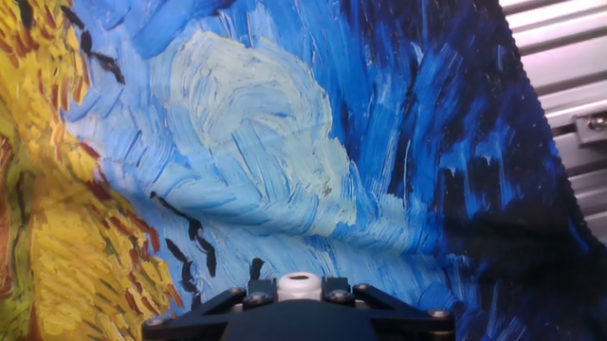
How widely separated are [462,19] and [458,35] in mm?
15

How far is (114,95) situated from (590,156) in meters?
0.446

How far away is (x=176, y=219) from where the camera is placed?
0.406 m

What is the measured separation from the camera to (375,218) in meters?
0.399

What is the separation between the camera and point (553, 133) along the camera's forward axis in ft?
1.307

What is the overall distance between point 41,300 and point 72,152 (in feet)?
0.526

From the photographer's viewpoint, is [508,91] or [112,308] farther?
[112,308]

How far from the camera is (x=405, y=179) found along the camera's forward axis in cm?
40.0

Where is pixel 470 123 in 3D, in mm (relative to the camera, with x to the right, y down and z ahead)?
(152, -40, 397)

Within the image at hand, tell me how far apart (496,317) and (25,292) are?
1.503 ft

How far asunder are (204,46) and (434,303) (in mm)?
321

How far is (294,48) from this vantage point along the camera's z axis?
39.9 centimetres

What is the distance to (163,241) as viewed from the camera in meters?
0.408

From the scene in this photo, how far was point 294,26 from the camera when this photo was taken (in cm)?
39.8

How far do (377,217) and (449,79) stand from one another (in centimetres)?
14.4

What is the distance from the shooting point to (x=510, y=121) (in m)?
0.396

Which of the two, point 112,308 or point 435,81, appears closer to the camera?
point 435,81

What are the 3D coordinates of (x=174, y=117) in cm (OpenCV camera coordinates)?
(-12.4, -4.6, 40.1)

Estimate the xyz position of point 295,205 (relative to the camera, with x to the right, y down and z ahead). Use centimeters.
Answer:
(-1.0, 3.6, 40.0)

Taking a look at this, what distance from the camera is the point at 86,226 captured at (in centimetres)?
42.5

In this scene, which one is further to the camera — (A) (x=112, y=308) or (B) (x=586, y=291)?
(A) (x=112, y=308)
